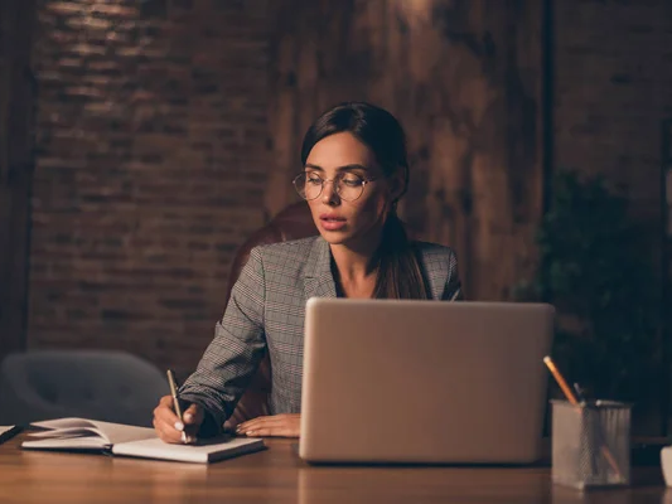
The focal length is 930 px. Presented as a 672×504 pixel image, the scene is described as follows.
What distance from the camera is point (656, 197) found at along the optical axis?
496 cm

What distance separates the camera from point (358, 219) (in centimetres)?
223

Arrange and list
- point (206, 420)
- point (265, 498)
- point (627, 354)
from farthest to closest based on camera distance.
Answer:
point (627, 354) → point (206, 420) → point (265, 498)

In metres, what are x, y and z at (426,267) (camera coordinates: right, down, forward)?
(0.23, 0.04, 2.36)

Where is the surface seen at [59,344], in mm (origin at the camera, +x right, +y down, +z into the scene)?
(-1393, 467, 4673)

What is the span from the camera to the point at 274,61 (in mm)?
4811

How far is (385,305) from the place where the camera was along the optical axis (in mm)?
1417

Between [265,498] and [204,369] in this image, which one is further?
[204,369]

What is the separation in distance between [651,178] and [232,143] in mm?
2233

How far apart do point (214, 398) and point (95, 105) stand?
311 cm

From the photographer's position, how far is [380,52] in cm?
487

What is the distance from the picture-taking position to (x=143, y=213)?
4.73 meters

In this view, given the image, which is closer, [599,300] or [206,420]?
[206,420]

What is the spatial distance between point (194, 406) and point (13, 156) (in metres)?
3.33

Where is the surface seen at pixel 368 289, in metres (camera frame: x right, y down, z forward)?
(0.08, 0.09, 2.32)

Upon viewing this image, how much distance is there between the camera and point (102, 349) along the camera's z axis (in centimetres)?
471

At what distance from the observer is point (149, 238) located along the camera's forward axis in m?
4.73

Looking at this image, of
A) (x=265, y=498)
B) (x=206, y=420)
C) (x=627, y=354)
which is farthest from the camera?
(x=627, y=354)

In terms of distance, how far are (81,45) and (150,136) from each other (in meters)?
0.57

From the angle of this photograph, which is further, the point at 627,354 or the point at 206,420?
the point at 627,354

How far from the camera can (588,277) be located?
15.1 feet

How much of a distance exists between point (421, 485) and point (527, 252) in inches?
143

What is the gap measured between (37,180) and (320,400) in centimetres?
362
